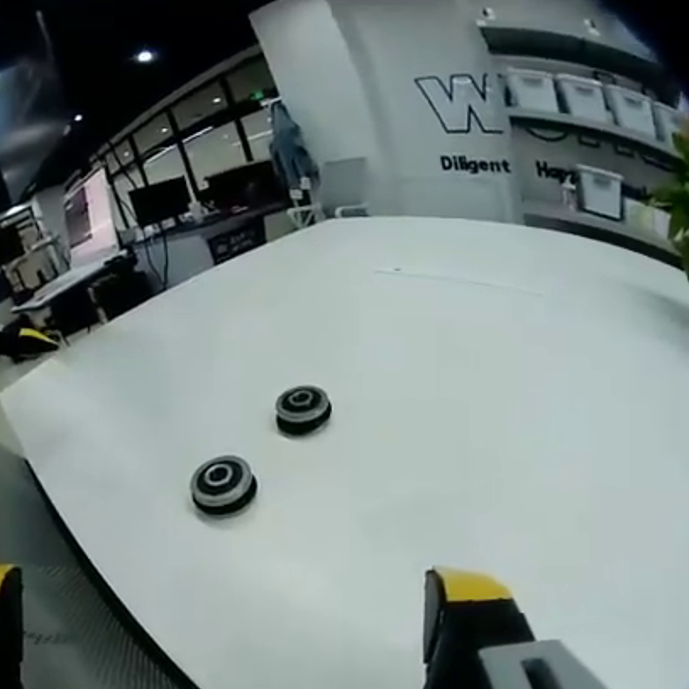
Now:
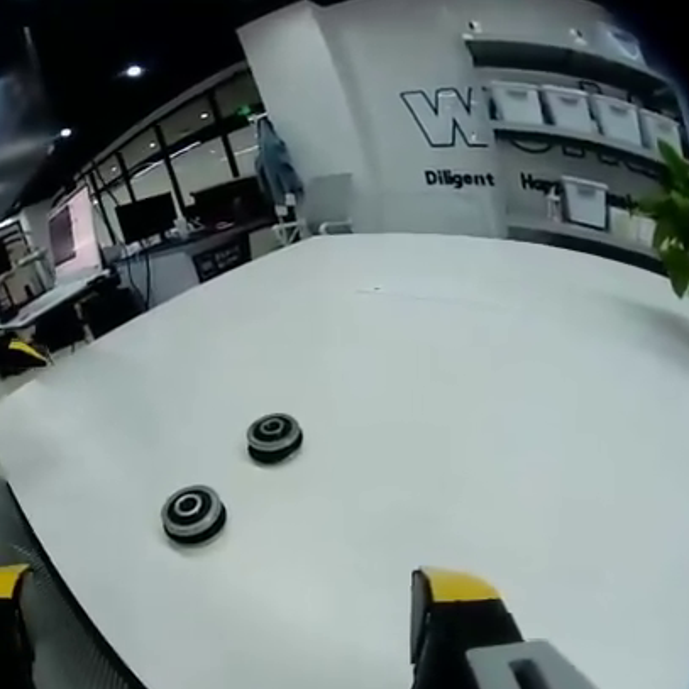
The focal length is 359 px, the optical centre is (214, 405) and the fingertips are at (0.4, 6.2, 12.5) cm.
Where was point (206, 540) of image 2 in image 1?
[236, 511]
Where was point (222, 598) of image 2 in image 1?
[254, 571]
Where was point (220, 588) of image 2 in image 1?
[249, 563]
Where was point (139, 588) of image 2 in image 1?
[167, 562]
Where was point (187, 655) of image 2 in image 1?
[217, 632]
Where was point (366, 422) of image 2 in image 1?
[392, 396]
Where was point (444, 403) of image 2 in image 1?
[468, 380]
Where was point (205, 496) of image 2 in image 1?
[236, 467]
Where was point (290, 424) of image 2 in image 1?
[319, 395]
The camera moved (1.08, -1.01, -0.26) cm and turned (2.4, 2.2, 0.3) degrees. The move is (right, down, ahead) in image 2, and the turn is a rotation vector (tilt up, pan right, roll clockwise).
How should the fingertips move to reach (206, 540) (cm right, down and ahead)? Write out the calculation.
Same point in image 1: (236, 511)
Lens distortion: too large to triangulate
Estimated depth: about 22.5 cm
Right of the camera: about -0.6 cm
Down from the camera: about 8.9 cm
Offset = (right, down, depth) - fingertips = (-0.6, 8.9, 22.5) - (0.4, 6.2, 12.5) = (-1.0, 2.7, 10.0) cm
Between the fingers? no
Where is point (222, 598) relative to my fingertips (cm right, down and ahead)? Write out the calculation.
Same point in image 1: (254, 571)
Lens distortion: too large to triangulate
Estimated depth: about 18.7 cm
Right of the camera: about 0.4 cm
Down from the camera: about 11.2 cm
Offset = (right, down, depth) - fingertips = (0.4, 11.2, 18.7) - (0.4, 6.2, 12.5) = (0.0, 5.0, 6.2) cm
Between the fingers? no
